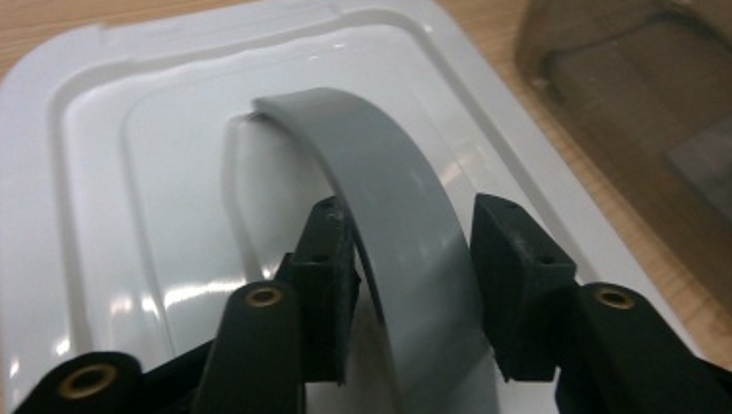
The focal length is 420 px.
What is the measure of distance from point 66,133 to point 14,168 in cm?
1.9

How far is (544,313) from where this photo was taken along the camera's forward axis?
7.4 centimetres

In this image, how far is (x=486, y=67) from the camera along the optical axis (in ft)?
0.596

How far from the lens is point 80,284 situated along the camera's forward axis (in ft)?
0.408

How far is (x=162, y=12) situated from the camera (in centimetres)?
18.1

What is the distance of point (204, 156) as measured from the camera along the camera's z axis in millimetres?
149

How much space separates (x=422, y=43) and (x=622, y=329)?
0.154 meters

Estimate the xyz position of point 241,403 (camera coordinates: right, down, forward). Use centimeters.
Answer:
(-1.5, 2.3, 5.0)

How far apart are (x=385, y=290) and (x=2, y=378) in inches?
4.23

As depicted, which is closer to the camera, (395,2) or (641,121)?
(641,121)

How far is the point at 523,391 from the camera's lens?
0.334 ft

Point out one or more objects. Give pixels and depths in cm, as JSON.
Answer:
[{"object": "white plastic lid", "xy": [51, 177], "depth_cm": 14.0}]

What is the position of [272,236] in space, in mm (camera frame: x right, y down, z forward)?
(-29, 9, 130)

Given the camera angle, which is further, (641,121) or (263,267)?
(641,121)

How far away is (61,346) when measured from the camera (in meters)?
0.116

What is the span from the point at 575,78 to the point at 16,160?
21.5 centimetres

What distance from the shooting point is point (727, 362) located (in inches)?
5.07

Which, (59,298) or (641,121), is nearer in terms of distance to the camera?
(59,298)
